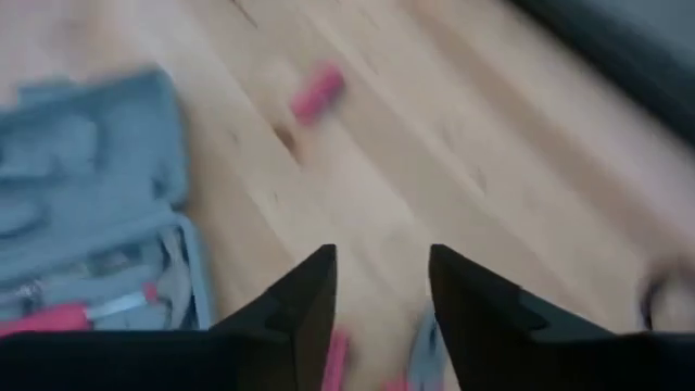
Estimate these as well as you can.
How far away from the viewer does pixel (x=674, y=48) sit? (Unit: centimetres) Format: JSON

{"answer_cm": 27.3}

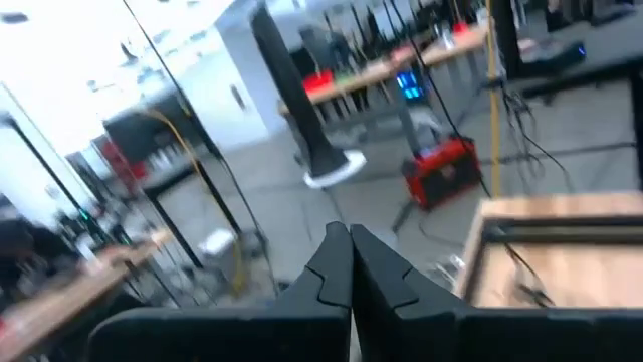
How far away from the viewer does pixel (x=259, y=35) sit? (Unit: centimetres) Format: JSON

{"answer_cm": 184.0}

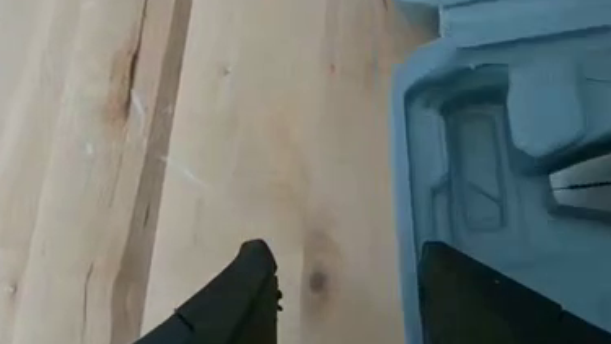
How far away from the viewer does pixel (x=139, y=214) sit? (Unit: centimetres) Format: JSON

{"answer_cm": 16.0}

